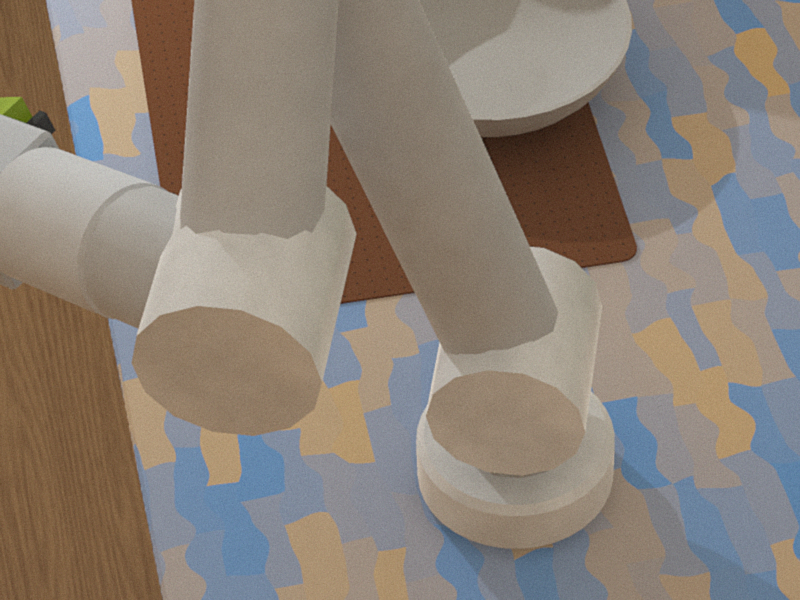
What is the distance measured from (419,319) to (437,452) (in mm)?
132

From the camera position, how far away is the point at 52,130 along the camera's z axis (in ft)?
3.888

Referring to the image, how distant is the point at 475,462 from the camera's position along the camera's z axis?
125.6cm

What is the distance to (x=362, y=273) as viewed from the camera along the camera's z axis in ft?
4.693

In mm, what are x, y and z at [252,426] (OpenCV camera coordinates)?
(-61, 53, 1040)

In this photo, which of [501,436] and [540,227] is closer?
[501,436]

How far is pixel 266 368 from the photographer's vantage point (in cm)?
101.2

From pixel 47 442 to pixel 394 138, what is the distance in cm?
141.6

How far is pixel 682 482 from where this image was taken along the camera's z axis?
1320 millimetres

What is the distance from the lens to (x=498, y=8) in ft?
5.141

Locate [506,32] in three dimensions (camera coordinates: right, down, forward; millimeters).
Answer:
(67, -167, 1563)

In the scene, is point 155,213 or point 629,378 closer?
point 155,213

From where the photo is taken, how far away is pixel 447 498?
1.282m

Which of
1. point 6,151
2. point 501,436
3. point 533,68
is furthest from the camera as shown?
point 533,68

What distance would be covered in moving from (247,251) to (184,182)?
48mm

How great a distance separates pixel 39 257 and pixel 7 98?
12.3 centimetres

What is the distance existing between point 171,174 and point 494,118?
19.9 cm

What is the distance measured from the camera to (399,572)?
128.5cm

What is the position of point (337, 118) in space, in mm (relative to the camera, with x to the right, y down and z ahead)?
(-28, -82, 1123)

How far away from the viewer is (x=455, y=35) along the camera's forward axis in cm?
156.2

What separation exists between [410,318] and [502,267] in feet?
0.748

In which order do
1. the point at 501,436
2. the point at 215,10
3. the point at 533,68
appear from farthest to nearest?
the point at 533,68, the point at 501,436, the point at 215,10

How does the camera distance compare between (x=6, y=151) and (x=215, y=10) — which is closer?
(x=215, y=10)
